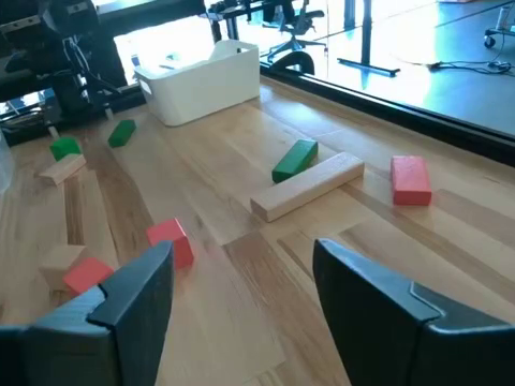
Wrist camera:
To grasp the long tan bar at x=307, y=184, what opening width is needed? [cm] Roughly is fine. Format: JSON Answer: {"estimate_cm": 3}
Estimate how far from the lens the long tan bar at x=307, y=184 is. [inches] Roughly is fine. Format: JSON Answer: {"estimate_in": 13}
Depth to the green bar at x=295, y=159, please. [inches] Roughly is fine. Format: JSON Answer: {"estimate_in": 15}
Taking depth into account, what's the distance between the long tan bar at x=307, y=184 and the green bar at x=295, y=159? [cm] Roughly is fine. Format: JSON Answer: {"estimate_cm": 5}
